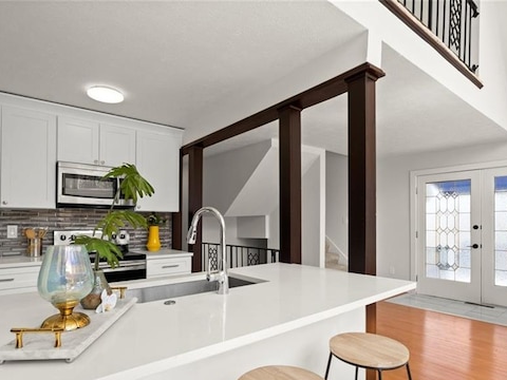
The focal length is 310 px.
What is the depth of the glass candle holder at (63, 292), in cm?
86.3
